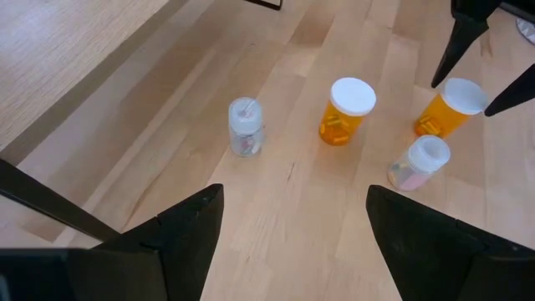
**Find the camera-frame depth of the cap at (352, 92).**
approx. 27.0 centimeters

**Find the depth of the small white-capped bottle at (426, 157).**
approx. 24.9 centimeters

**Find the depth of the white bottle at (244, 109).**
approx. 25.5 centimeters

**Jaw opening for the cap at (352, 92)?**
approx. 4.5 centimeters

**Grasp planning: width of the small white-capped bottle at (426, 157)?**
approx. 3.1 centimeters

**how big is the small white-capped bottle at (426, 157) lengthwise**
approx. 6.7 centimeters

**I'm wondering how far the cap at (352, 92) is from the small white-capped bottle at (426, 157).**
approx. 9.3 centimeters

